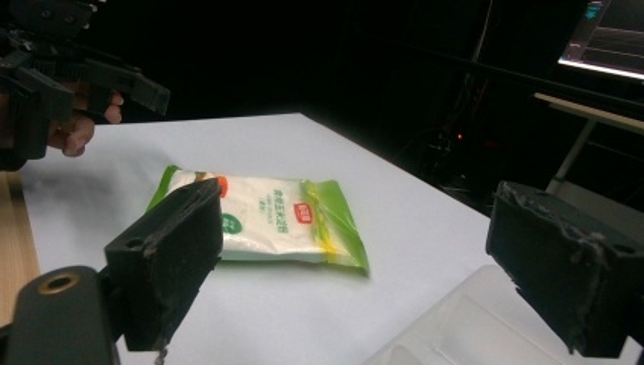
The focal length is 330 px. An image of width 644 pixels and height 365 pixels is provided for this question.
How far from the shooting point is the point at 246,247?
0.29 metres

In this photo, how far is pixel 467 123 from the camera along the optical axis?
2219mm

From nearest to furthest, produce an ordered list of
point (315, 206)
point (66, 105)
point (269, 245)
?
1. point (66, 105)
2. point (269, 245)
3. point (315, 206)

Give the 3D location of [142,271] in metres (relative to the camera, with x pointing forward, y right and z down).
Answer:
(0.063, -0.035, 0.017)

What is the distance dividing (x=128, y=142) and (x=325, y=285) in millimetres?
368

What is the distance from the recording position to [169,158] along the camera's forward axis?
461mm

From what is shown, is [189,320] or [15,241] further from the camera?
[15,241]

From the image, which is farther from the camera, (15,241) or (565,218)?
(15,241)

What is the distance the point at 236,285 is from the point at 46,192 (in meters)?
0.24

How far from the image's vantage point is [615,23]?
1.34m

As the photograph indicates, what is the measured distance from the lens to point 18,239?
294mm

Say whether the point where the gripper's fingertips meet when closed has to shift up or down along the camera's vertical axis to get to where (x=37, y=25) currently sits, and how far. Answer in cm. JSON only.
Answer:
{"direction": "up", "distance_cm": 13.2}

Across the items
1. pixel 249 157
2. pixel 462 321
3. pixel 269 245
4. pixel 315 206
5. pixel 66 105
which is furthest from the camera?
pixel 249 157

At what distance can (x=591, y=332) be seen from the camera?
0.208 feet

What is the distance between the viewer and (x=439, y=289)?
330 mm

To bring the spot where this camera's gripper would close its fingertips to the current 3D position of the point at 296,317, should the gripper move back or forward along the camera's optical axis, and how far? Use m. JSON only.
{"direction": "forward", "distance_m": 0.157}

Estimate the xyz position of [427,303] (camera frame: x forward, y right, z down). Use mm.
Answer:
(310, 100, 114)

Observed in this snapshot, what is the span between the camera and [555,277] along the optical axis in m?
0.07

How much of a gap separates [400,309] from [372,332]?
0.04 metres

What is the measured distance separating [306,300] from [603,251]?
251 millimetres

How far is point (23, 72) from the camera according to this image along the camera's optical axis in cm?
21.9

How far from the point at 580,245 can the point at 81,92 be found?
392mm

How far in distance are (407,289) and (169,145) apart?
0.39 m

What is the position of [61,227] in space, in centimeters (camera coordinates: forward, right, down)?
(30.6, -24.3, 4.2)

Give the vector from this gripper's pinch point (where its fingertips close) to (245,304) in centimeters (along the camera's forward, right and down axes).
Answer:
(15.7, -7.1, 9.4)

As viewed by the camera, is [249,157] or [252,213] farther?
[249,157]

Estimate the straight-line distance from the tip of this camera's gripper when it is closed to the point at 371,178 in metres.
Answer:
0.42
